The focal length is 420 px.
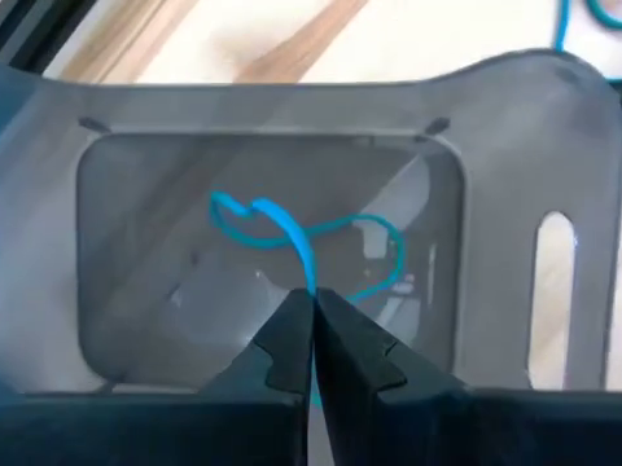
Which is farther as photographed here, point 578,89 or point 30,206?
point 30,206

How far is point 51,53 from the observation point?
0.603ft

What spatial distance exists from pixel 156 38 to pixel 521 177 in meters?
0.17

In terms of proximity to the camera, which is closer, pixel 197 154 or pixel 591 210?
pixel 591 210

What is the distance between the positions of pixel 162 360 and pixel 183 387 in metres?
0.02

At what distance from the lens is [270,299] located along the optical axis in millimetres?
192

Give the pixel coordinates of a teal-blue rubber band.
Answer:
[306,246]

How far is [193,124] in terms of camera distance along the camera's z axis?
0.609ft

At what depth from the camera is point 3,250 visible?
192 mm

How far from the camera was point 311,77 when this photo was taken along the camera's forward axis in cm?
18.4

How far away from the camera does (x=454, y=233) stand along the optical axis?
7.38 inches

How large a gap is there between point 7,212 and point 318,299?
0.18 metres

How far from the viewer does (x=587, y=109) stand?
0.357 ft

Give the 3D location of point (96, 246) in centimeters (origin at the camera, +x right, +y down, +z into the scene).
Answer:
(-10.1, 0.6, 19.0)

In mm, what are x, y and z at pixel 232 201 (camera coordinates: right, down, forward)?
(-36, -14, 189)

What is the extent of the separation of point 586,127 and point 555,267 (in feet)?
0.31

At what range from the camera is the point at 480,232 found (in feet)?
0.62
